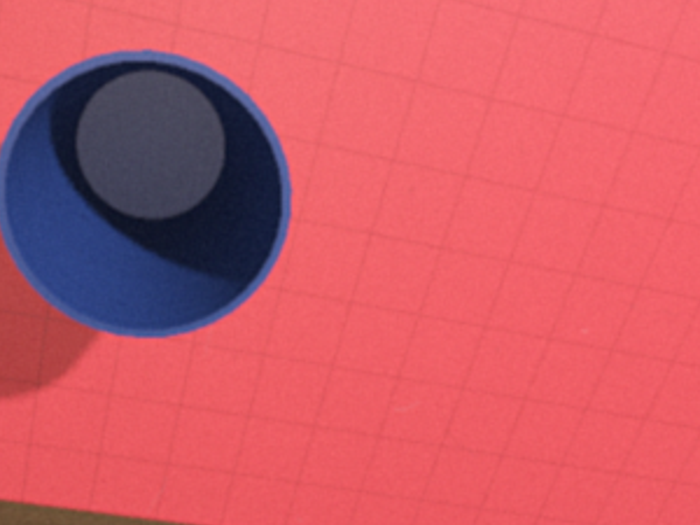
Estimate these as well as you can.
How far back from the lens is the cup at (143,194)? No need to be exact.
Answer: 0.34 metres
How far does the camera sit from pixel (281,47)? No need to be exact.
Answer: 0.34 metres
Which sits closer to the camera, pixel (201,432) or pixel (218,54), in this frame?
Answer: pixel (218,54)
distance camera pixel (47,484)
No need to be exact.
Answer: 0.38 metres
